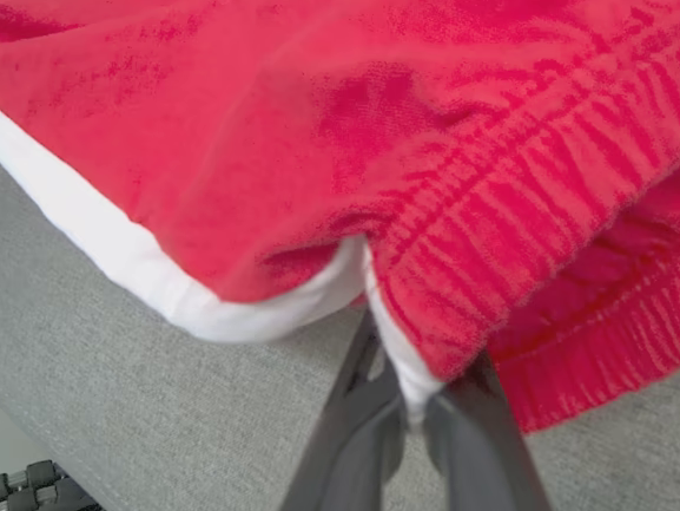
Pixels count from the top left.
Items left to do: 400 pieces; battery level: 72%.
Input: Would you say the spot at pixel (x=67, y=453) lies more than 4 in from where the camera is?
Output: Yes.
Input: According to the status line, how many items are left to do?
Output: 400 pieces
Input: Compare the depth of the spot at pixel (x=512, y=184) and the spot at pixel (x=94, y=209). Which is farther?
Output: The spot at pixel (x=94, y=209).
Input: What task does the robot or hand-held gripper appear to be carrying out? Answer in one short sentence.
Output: It seems to be handling a piece of clothing, perhaps to fold or move it.
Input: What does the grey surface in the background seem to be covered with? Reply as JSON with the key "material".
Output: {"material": "woven fabric"}
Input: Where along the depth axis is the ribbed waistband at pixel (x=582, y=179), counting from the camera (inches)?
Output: 3.0 in.
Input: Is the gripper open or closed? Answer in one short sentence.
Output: The gripper looks closed on the edge of the fabric.
